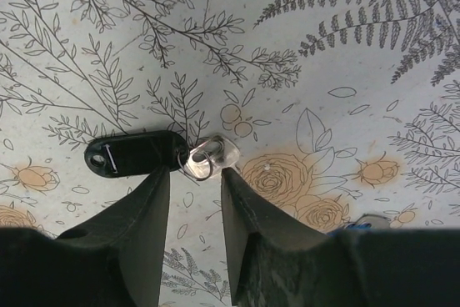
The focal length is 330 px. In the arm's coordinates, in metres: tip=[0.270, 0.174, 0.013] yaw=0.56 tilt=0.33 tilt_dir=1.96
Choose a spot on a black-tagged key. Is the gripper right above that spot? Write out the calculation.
Black-tagged key: pixel (131, 153)
Going straight down, the gripper lands at: (193, 161)
Offset right in the picture ≈ -0.028 m
Offset up in the picture ≈ 0.008 m
Picture right, in the arm's axes = (cos(yaw), sin(yaw)) = (cos(0.56), sin(0.56)) = (0.847, 0.531)
Picture up, in the arm's axes = (-sin(yaw), cos(yaw)) = (-0.531, 0.847)
Move = offset right · picture right + offset up · picture up = -0.028 · (0.847, 0.531) + 0.008 · (-0.531, 0.847) = (-0.028, -0.008) m
Target = tip + move = (0.270, 0.174) + (-0.028, -0.008) = (0.242, 0.166) m
Distance to move = √((-0.028)² + (-0.008)²) = 0.029 m
Lined up (within 0.02 m)? 0.029 ≥ 0.02, so no
